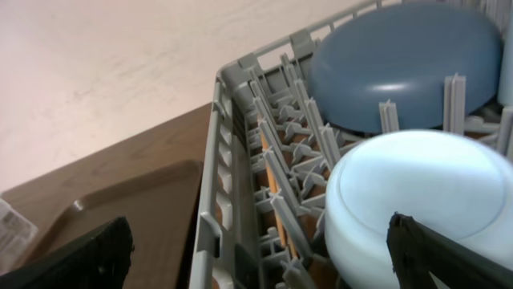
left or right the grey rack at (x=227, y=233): Left.
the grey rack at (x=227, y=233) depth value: 20.3 centimeters.
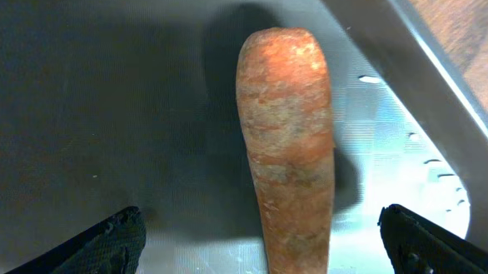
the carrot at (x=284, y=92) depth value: 6.8 centimeters.
